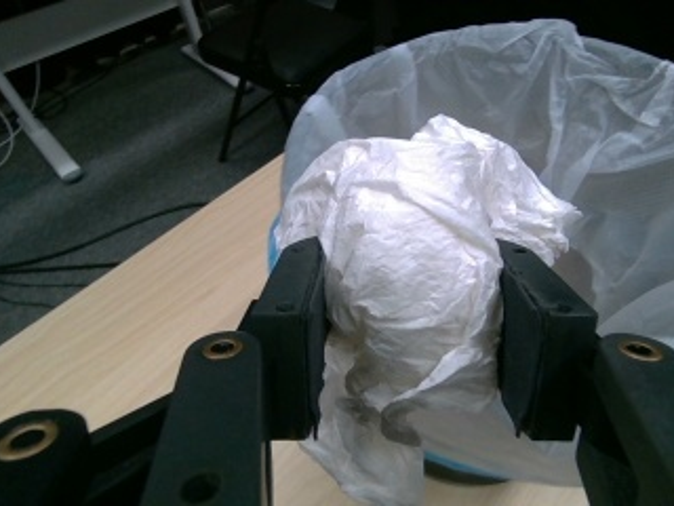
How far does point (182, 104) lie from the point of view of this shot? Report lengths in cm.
196.0 centimetres.
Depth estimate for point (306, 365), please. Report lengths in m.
0.078 metres.
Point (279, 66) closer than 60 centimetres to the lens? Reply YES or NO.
NO.
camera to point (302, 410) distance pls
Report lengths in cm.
8.0 centimetres.
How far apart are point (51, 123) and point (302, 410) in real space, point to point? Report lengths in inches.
89.3 inches.
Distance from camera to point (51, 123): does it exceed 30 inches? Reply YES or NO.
YES.
